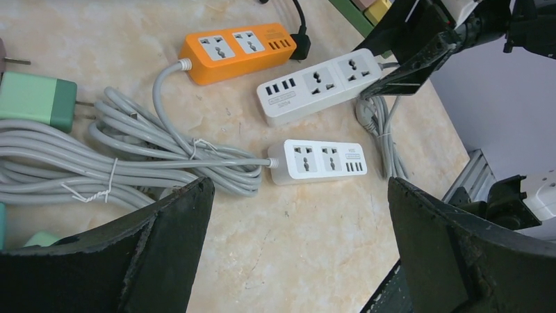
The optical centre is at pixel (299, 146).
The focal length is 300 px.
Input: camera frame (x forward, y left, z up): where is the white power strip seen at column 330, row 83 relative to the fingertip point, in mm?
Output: (227, -39, 98)
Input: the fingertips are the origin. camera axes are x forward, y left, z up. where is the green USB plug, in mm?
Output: (82, 204, 57)
